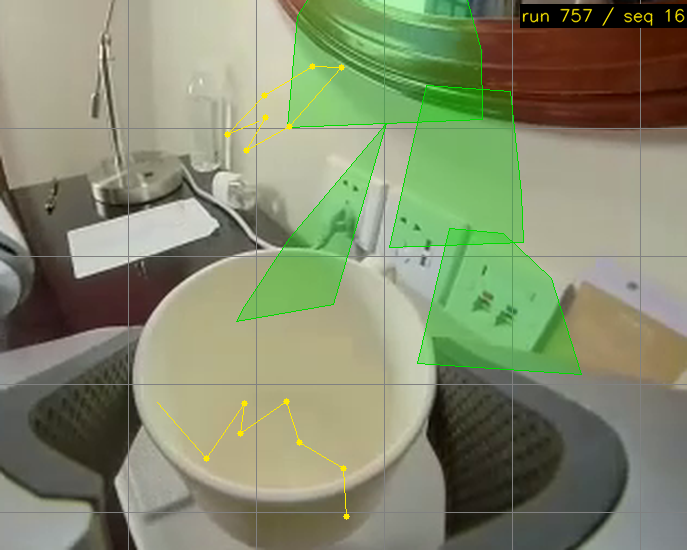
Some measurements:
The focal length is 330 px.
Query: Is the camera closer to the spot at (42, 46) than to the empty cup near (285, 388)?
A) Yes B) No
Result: B
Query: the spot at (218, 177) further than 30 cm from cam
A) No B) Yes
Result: B
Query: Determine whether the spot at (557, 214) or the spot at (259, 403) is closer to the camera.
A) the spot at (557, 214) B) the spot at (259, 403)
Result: B
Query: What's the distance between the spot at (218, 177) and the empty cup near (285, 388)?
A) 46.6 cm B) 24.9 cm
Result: A
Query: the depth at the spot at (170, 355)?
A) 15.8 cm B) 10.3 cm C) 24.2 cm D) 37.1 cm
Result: B
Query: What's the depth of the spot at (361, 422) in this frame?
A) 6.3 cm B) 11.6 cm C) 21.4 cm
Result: B
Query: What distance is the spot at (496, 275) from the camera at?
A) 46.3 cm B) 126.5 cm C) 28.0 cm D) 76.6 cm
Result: C
